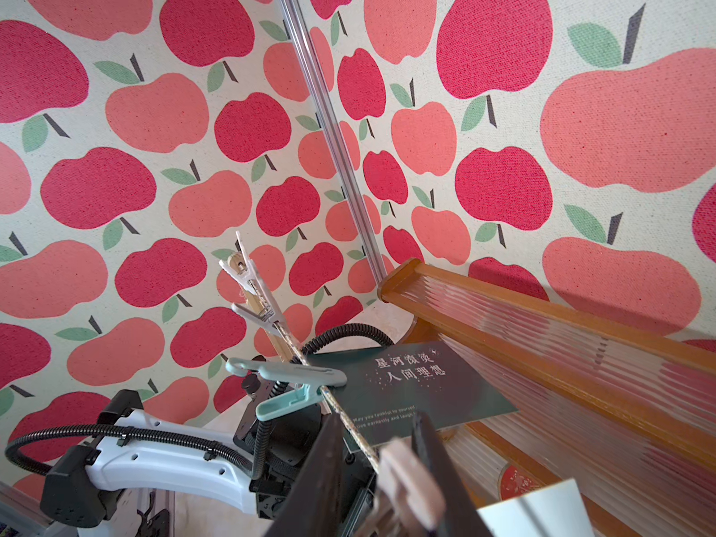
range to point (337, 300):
104.0 cm
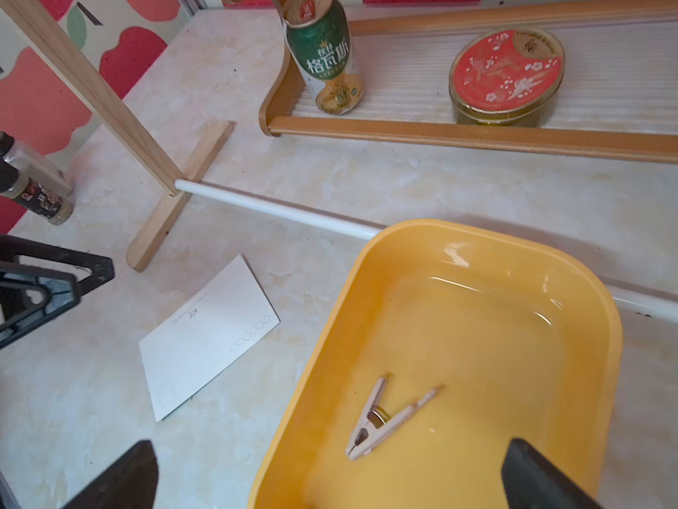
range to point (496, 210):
33.0 cm
